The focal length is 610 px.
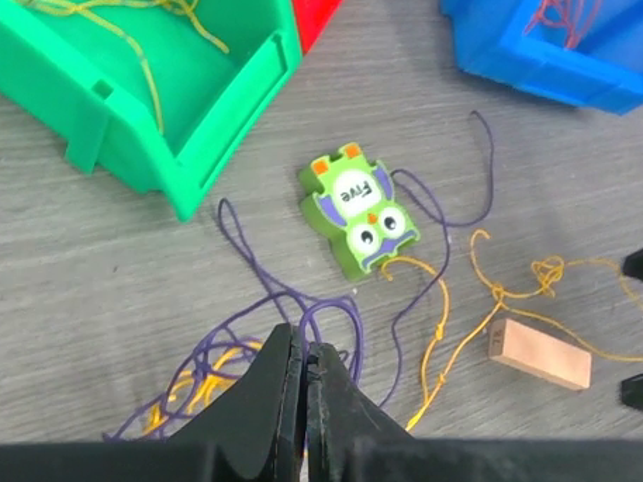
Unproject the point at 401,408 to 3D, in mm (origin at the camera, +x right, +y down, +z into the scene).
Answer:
(46, 96, 343)

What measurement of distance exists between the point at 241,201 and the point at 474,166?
175mm

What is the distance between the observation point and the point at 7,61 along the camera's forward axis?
0.257 metres

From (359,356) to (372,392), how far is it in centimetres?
2.2

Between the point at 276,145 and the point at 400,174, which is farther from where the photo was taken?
the point at 400,174

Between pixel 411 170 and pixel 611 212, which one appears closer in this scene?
pixel 411 170

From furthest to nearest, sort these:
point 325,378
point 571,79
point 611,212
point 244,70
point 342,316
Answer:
point 611,212, point 571,79, point 342,316, point 244,70, point 325,378

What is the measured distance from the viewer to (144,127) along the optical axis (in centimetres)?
24.1

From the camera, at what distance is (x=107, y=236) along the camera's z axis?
0.296 metres

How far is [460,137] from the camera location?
42.4 centimetres

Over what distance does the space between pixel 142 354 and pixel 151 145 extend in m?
0.103

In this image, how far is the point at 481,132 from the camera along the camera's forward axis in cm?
43.4

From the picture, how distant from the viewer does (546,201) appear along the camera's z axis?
0.445 m

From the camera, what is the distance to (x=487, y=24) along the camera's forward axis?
0.400m

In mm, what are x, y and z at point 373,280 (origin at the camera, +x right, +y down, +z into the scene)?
(31, 24, 359)

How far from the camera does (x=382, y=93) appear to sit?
40.2 centimetres

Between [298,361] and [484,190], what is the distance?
12.87 inches

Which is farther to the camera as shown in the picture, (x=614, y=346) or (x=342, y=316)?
(x=614, y=346)

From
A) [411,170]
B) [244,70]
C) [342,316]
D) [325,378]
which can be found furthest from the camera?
[411,170]

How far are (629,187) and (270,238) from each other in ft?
1.053

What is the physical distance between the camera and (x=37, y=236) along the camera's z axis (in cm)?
28.2

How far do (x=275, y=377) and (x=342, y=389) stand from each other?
0.014 m

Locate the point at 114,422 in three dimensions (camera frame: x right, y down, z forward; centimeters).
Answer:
(-9.5, 8.4, 27.4)
